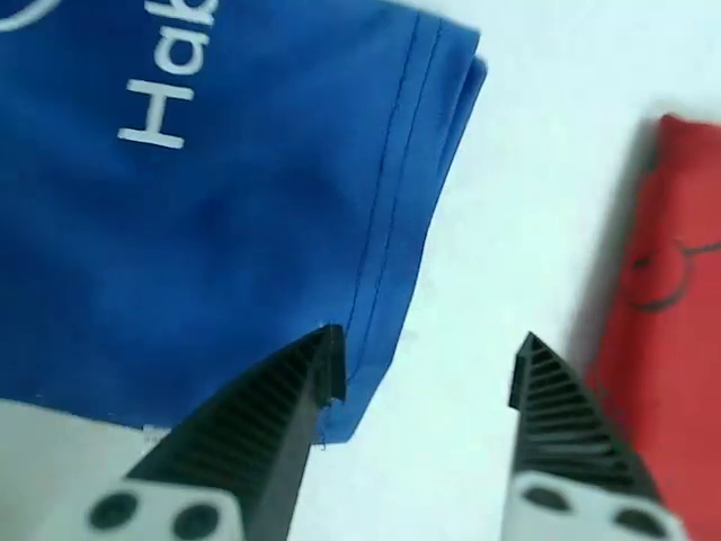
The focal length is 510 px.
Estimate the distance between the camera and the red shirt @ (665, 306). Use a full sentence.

The red shirt @ (665, 306) is at a depth of 0.158 m.

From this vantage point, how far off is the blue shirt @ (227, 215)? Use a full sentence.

In camera coordinates, the blue shirt @ (227, 215) has a depth of 0.155 m.

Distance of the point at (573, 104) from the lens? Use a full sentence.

Judging by eye, the point at (573, 104) is 0.164 m from the camera.

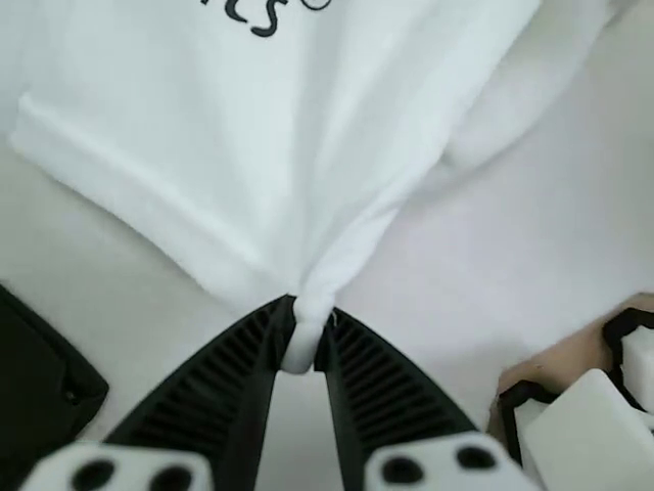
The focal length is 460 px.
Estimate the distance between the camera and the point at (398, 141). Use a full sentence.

The point at (398, 141) is at a depth of 0.137 m.

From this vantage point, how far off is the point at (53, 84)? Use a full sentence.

In camera coordinates, the point at (53, 84) has a depth of 0.167 m.

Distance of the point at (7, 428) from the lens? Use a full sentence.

Judging by eye, the point at (7, 428) is 0.213 m from the camera.

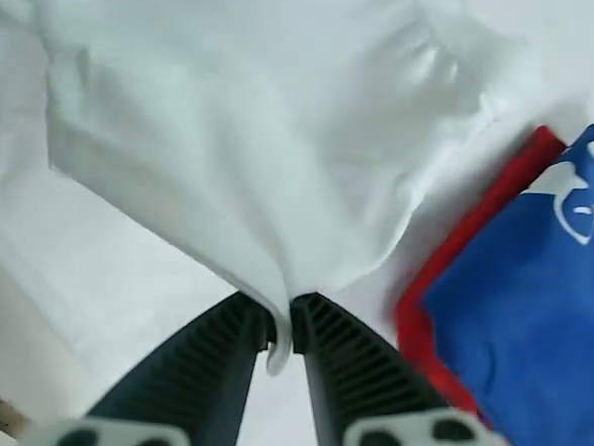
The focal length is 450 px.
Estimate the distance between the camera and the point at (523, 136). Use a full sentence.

The point at (523, 136) is at a depth of 0.228 m.

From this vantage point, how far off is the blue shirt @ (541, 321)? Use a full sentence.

In camera coordinates, the blue shirt @ (541, 321) has a depth of 0.206 m.

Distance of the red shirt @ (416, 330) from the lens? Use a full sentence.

Judging by eye, the red shirt @ (416, 330) is 0.215 m from the camera.

